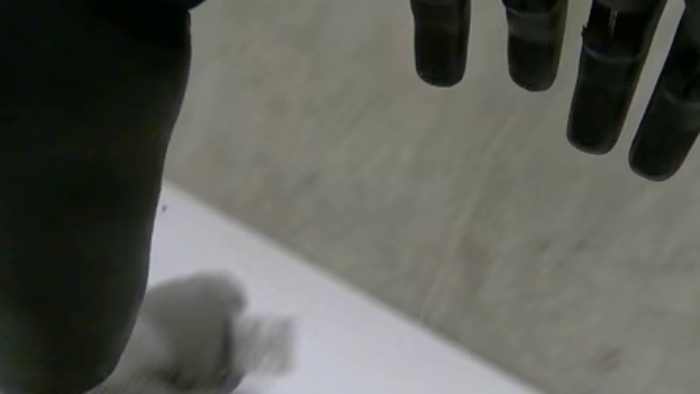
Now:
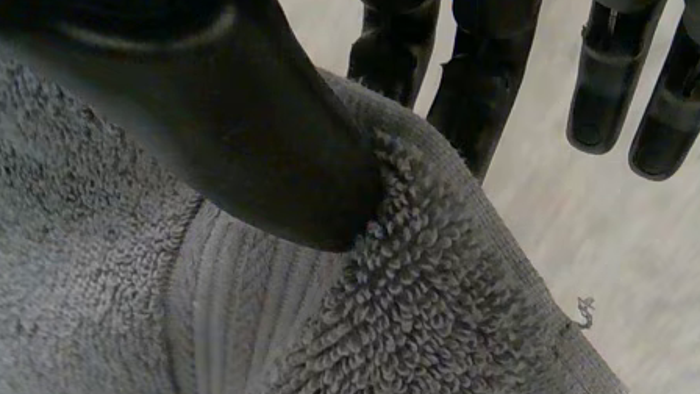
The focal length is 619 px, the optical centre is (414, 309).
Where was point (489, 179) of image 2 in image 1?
hidden
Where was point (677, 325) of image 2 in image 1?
out of view
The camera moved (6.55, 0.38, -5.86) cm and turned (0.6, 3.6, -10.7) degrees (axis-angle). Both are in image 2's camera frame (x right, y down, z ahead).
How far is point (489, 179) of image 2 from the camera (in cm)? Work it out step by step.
In image 1: hidden, so can't triangulate
Depth ≈ 69.9 cm
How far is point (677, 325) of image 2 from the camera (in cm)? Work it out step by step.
In image 1: out of view, so can't triangulate
Depth ≈ 62.6 cm
